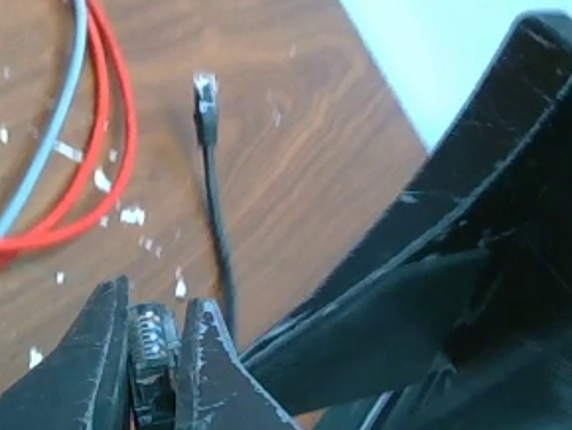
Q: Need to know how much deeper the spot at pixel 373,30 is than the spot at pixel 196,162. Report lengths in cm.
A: Approximately 30.8 cm.
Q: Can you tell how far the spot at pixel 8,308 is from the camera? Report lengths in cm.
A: Approximately 31.9 cm.
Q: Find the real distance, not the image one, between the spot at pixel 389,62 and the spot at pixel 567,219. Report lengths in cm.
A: Approximately 61.3 cm.
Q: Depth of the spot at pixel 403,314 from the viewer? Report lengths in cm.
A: Approximately 18.6 cm.
